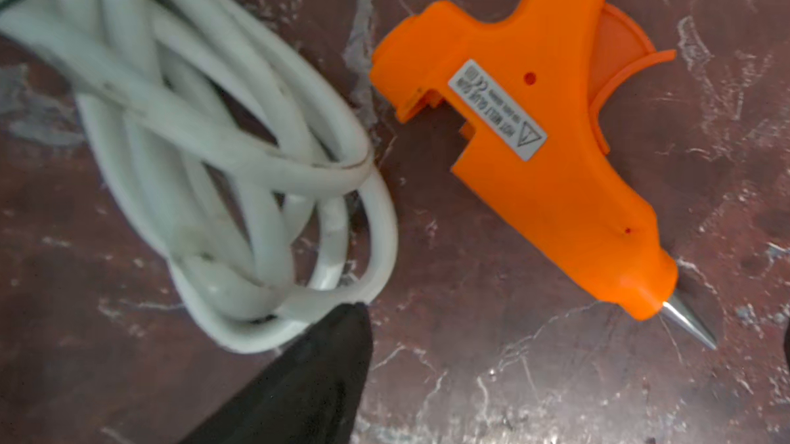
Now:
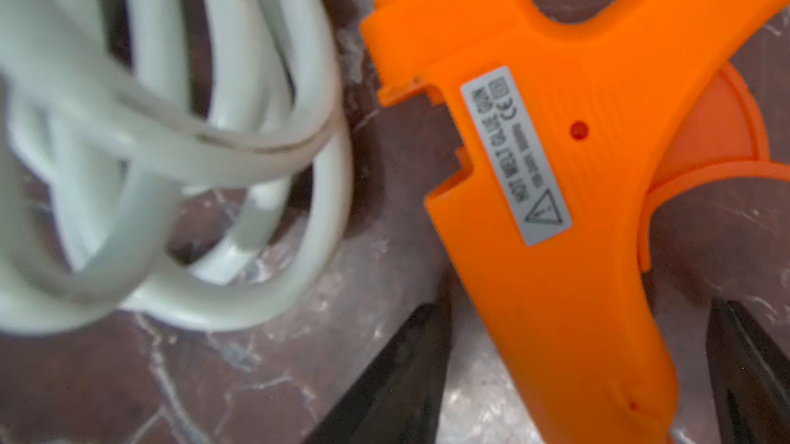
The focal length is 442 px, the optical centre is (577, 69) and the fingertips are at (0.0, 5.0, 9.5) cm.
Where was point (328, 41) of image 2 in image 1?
[343, 105]
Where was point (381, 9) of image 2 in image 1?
[377, 60]
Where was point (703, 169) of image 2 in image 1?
[618, 74]
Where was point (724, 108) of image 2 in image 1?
[615, 31]
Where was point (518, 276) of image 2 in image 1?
[526, 182]
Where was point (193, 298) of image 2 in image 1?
[323, 295]
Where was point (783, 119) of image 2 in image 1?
[662, 26]
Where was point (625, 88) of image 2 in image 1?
[547, 41]
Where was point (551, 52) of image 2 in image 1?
[495, 39]
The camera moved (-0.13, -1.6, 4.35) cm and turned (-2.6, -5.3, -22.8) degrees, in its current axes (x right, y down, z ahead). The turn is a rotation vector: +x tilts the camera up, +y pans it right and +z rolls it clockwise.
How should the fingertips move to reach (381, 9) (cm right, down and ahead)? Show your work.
In image 1: (377, 60)
Lens distortion: small
Corrected for the turn = (377, 60) rotated by (2.6, 5.3, 22.8) degrees = (445, -26)
Parallax in x = 445 - 381 = 64 px
Pixels from centre = 445 - 577 = -132 px
Depth = (focal length * move right - pixels from centre * move ahead) / parallax = (442 * (-0.13) - (-132) * 4.35) / 64 = (-57.46 - (-574.2)) / 64 = 516.74 / 64 = 8.1 cm
Right of the camera = (x - centre x) * depth / focal length = (381 - 577) * 8.1 / 442 = -3.6 cm
Down from the camera = (y - centre y) * depth / focal length = (9 - 69) * 8.1 / 442 = -1.1 cm
From the fingertips = (right, down, depth) - fingertips = (-3.6, -1.1, 8.1) - (0.0, 5.0, 9.5) = (-3.6, -6.1, -1.4) cm
If I closed now, would that point be between the fingertips? no
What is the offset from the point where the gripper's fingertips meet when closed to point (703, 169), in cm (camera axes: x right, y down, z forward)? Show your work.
In image 1: (618, 74)
Lens distortion: small
Corrected for the turn = (618, 74) rotated by (2.6, 5.3, 22.8) degrees = (657, 78)
Parallax in y = 78 - 169 = -91 px
Pixels from centre = 78 - 69 = 9 px
Depth = (focal length * move down - pixels from centre * move ahead) / parallax = (442 * (-1.6) - 9 * 4.35) / (-91) = (-707.2 - 39.15) / (-91) = -746.35 / (-91) = 8.2 cm
Right of the camera ~ 2.3 cm
Down from the camera ~ 1.7 cm
From the fingertips = (right, down, depth) - fingertips = (2.3, 1.7, 8.2) - (0.0, 5.0, 9.5) = (2.3, -3.3, -1.3) cm
If I closed now, would that point be between the fingertips? no
